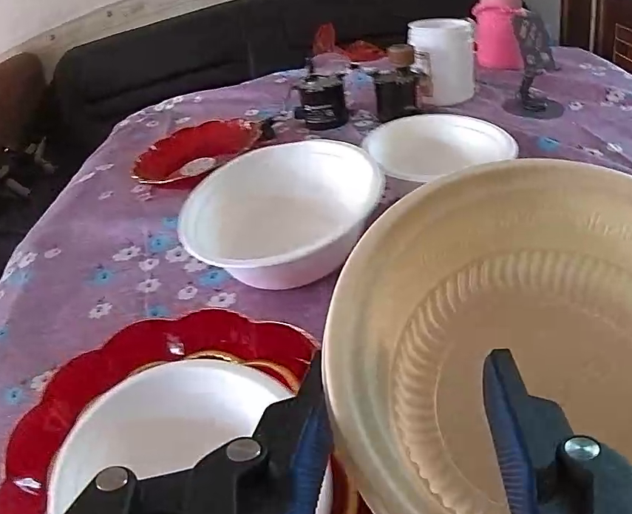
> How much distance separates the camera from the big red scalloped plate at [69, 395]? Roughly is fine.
The camera is 23 cm from the big red scalloped plate at [69, 395].
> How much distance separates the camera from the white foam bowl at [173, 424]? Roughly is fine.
The camera is 21 cm from the white foam bowl at [173, 424].
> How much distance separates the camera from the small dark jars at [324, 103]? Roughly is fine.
The camera is 54 cm from the small dark jars at [324, 103].
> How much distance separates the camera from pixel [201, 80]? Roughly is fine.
The camera is 153 cm from pixel [201, 80].
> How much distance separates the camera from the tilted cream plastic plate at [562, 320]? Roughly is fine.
The camera is 15 cm from the tilted cream plastic plate at [562, 320].
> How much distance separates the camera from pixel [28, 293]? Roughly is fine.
The camera is 38 cm from pixel [28, 293].
